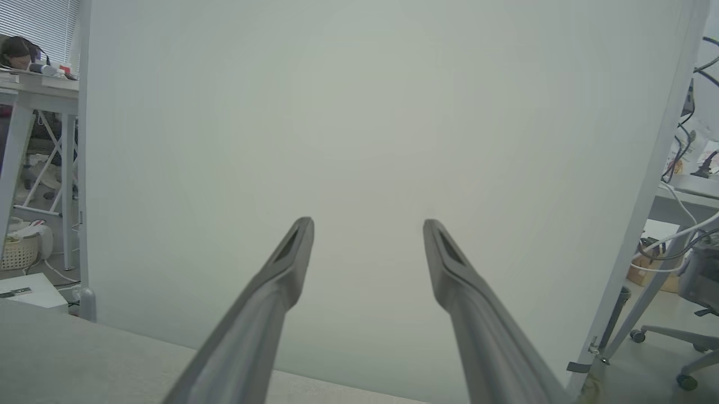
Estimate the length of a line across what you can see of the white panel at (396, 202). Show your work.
Real size: about 104.0 cm
Opposite edges: (86, 202), (651, 202)
Size in pixels = 651 - 86 = 565 px
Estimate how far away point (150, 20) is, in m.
0.484
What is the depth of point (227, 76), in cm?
47.7
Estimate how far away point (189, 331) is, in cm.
55.6
